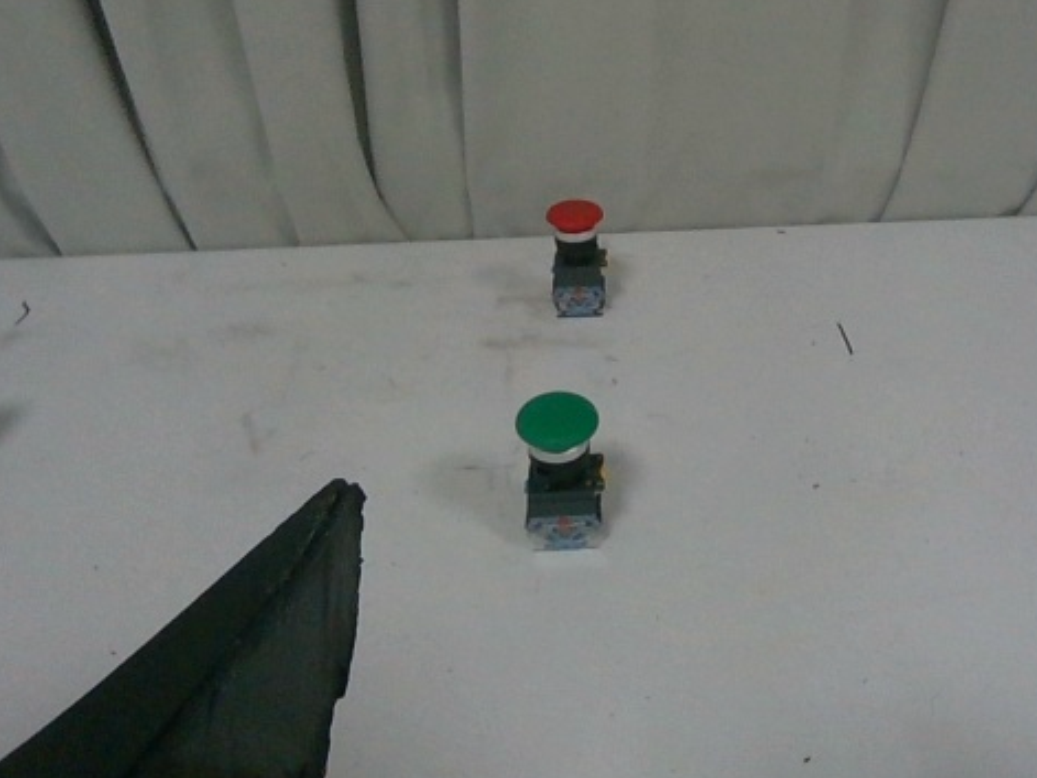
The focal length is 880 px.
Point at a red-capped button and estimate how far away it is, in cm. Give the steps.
Location: (575, 214)
Opposite edges: (547, 217), (602, 217)
Span in pixels = 602 − 547 = 55 px
Real span ≈ 3.7 cm
Depth = focal length × real span / span in pixels = 880 × 3.7 / 55 = 59.2 cm
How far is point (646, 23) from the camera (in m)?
0.596
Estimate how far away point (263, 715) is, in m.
0.077
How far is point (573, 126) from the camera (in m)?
0.644
